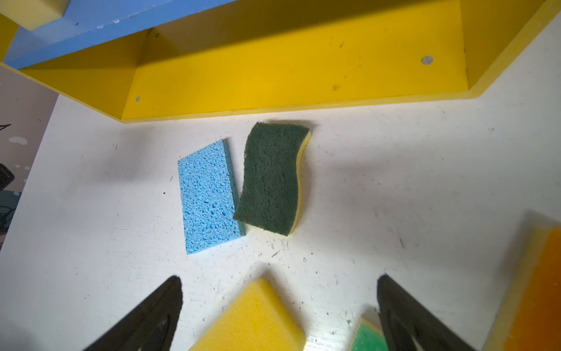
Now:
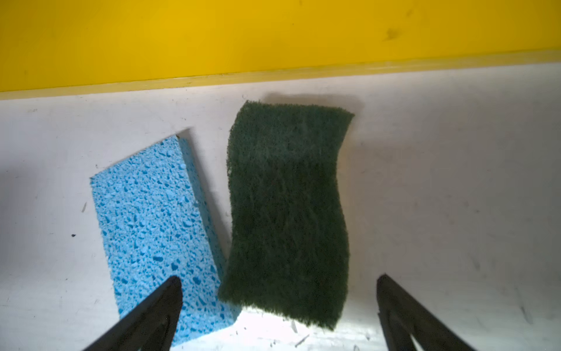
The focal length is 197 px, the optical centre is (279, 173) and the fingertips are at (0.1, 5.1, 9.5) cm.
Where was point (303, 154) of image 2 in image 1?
[281, 148]
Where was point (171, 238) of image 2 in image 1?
[214, 191]
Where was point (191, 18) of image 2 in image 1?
[235, 80]
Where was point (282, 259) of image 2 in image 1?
[265, 199]
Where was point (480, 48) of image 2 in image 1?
[382, 94]
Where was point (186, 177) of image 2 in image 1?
[224, 160]
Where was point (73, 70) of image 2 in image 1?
[176, 106]
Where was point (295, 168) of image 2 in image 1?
[276, 155]
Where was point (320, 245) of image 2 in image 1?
[283, 192]
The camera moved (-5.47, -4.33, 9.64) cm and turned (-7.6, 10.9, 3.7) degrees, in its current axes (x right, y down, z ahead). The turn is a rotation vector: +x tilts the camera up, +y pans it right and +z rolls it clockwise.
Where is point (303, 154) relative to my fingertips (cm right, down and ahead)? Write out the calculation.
Match in image 1: (281, 148)
Lens distortion: small
Corrected for the turn = (281, 148) rotated by (7.6, -10.9, -3.7) degrees = (240, 121)
Shift in x = 240 - 303 = -63 px
Pixels from centre = 240 - 279 = -39 px
Depth = (focal length * move right - pixels from centre * move ahead) / shift = (197 * (-5.47) - (-39) * 9.64) / (-63) = (-1077.59 - (-375.96)) / (-63) = -701.63 / (-63) = 11.1 cm
Right of the camera = (x - centre x) * depth / focal length = (303 - 279) * 11.1 / 197 = 1.4 cm
Down from the camera = (y - centre y) * depth / focal length = (154 - 173) * 11.1 / 197 = -1.1 cm
From the fingertips = (right, down, depth) - fingertips = (1.4, -1.1, 11.1) - (0.1, 5.1, 9.5) = (1.3, -6.2, 1.6) cm
If I closed now, would that point be between the fingertips? no
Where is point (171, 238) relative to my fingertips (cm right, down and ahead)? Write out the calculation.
Match in image 1: (214, 191)
Lens distortion: small
Corrected for the turn = (214, 191) rotated by (7.6, -10.9, -3.7) degrees = (170, 171)
Shift in y = 171 - 238 = -67 px
Pixels from centre = 171 - 173 = -2 px
Depth = (focal length * move down - pixels from centre * move ahead) / shift = (197 * (-4.33) - (-2) * 9.64) / (-67) = (-853.01 - (-19.28)) / (-67) = -833.73 / (-67) = 12.4 cm
Right of the camera: about -6.8 cm
Down from the camera: about 3.8 cm
From the fingertips = (right, down, depth) - fingertips = (-6.8, 3.8, 12.4) - (0.1, 5.1, 9.5) = (-6.9, -1.3, 2.9) cm
If I closed now, would that point be between the fingertips? no
